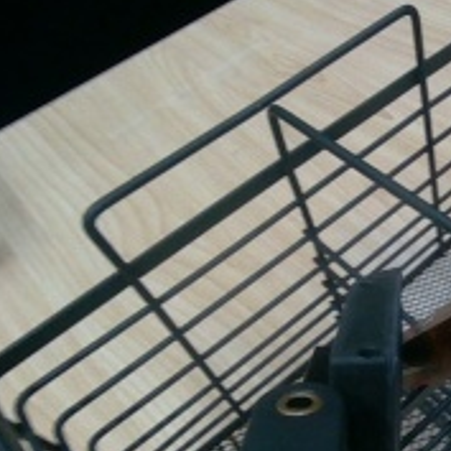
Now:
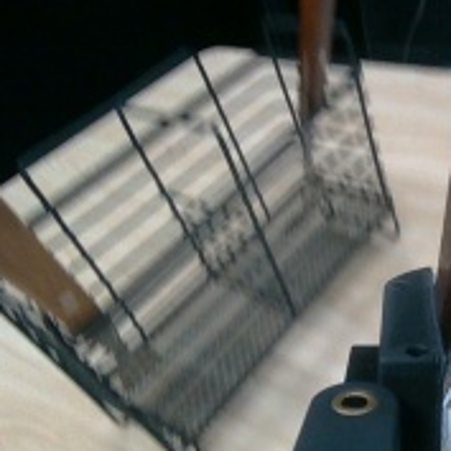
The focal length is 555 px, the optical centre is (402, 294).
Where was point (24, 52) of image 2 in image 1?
out of view
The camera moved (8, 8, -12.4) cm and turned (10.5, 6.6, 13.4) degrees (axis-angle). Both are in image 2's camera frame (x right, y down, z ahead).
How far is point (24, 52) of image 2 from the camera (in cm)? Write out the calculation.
Same point in image 1: out of view, so can't triangulate
Depth by eye: about 97.4 cm
